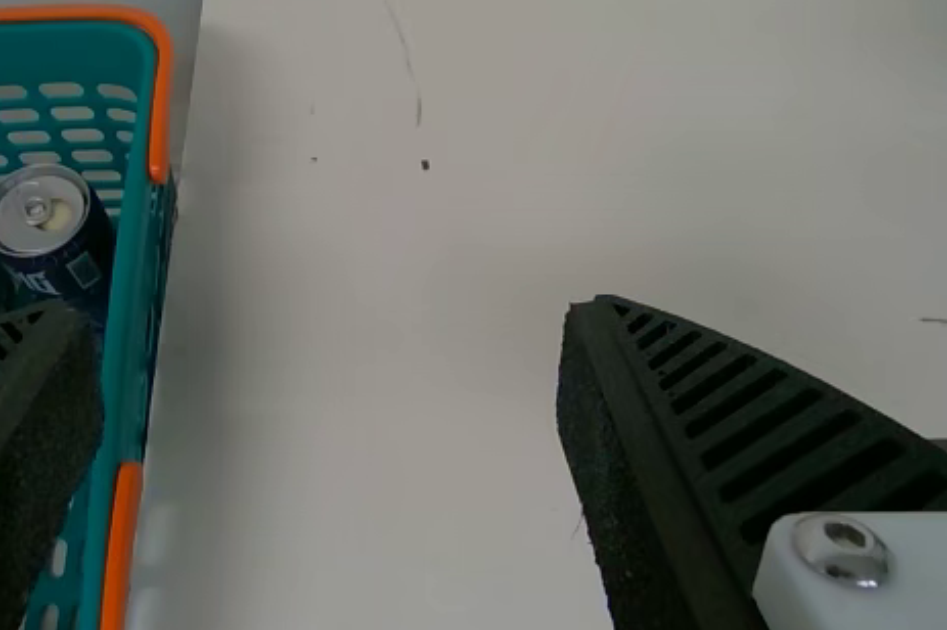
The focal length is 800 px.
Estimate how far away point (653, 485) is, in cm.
8.4
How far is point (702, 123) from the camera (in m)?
0.429
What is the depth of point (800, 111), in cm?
43.2
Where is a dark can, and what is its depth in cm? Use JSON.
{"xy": [43, 221], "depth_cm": 39.2}
